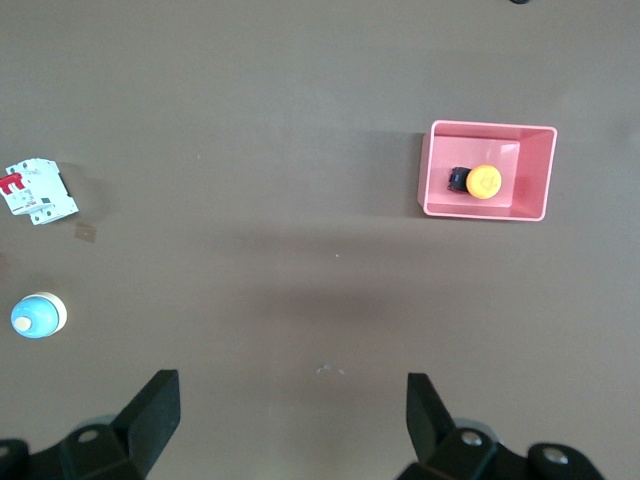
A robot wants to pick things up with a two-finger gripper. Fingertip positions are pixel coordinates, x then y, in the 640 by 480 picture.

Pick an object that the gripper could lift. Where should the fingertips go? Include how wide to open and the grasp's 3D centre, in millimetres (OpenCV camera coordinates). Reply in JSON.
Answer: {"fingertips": [[471, 205], [477, 156]], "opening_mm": 59, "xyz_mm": [184, -73, 468]}

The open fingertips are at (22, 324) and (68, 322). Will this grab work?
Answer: Yes

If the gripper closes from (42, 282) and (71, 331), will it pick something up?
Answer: No

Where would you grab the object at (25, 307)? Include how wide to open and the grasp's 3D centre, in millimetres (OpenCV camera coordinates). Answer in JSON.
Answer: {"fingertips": [[27, 289], [58, 337]], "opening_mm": 81, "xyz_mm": [-404, 104, 554]}

